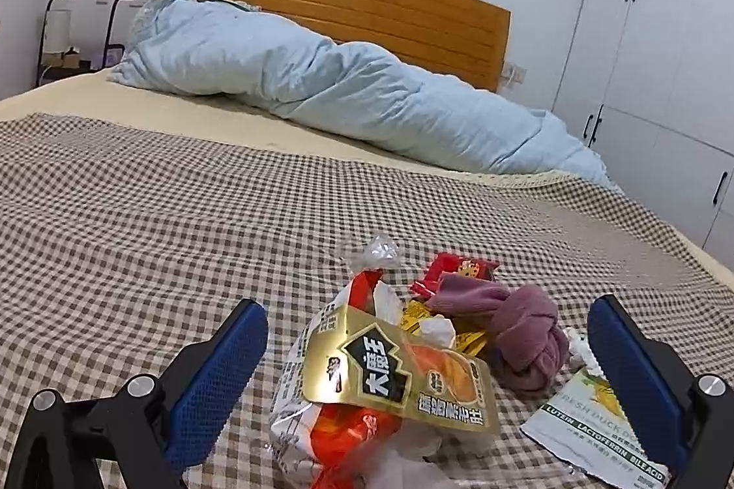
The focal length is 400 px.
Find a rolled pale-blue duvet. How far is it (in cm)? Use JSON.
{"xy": [334, 98], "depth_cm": 88.6}
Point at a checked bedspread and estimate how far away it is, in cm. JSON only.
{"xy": [105, 208], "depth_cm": 35.3}
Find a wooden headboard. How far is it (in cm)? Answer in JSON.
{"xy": [366, 6], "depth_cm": 175.7}
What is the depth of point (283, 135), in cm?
84.2
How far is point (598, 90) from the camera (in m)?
1.914
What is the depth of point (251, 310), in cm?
10.3
